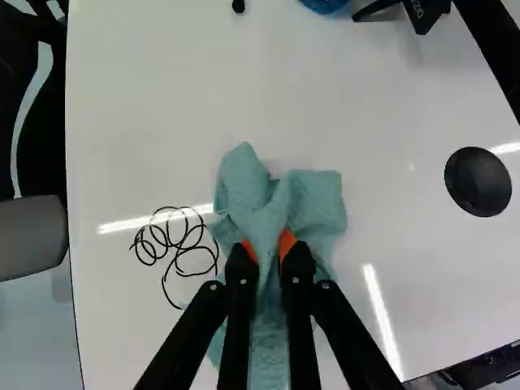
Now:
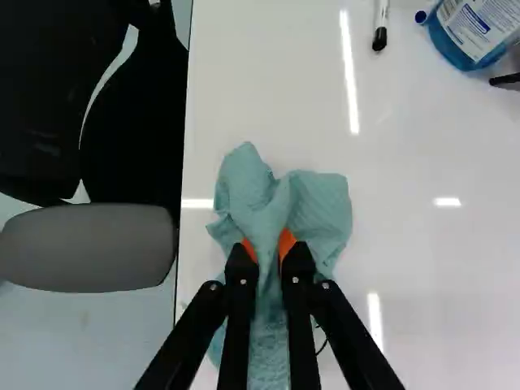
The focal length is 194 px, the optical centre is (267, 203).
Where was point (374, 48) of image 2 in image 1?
[235, 9]
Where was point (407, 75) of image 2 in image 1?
[270, 29]
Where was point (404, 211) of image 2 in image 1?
[278, 154]
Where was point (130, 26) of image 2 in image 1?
[40, 43]
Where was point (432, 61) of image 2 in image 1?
[294, 11]
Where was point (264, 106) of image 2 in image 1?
[137, 84]
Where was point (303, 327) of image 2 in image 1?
on the gripper
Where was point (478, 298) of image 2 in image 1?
[358, 219]
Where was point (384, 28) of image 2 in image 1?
out of view
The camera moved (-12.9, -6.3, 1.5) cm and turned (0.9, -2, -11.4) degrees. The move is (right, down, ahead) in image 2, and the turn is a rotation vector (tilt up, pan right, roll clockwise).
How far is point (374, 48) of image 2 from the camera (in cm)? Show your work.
Same point in image 1: (235, 9)
Lens distortion: small
With the camera's turn undone = (235, 9) rotated by (-0.9, 2, 11.4) degrees = (280, 14)
Disparity in x = 280 − 374 = -94 px
Pixels from centre = 280 − 267 = 13 px
Depth = (focal length × move right − pixels from centre × move ahead) / disparity = (194 × (-12.9) − 13 × 1.5) / (-94) = (-2502.6 − 19.5) / (-94) = -2522.1 / (-94) = 26.8 cm
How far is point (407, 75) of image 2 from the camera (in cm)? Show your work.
Same point in image 1: (270, 29)
Lens distortion: small
With the camera's turn undone = (270, 29) rotated by (-0.9, 2, 11.4) degrees = (310, 38)
Disparity in x = 310 − 407 = -97 px
Pixels from centre = 310 − 267 = 43 px
Depth = (focal length × move right − pixels from centre × move ahead) / disparity = (194 × (-12.9) − 43 × 1.5) / (-97) = (-2502.6 − 64.5) / (-97) = -2567.1 / (-97) = 26.5 cm
